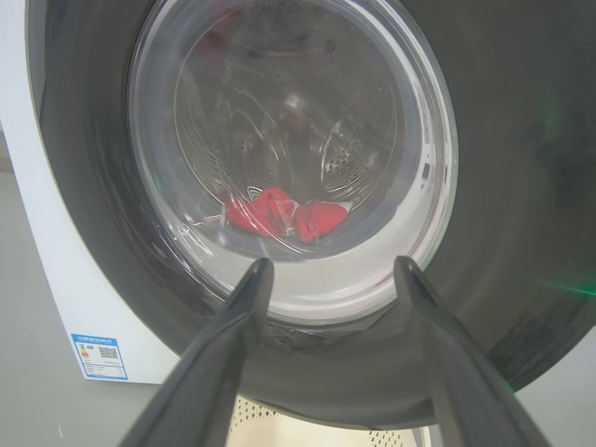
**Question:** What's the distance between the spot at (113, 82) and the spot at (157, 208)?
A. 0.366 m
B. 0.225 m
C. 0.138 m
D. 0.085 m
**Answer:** C

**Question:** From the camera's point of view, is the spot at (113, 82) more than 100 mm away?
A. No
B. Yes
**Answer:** B

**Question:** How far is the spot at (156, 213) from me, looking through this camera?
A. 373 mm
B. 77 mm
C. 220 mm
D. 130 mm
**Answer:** A

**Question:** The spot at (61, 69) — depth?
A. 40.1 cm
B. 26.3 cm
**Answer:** B

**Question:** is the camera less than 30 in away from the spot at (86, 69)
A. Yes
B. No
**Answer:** A

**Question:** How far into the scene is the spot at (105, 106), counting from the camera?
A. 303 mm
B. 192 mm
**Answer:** A

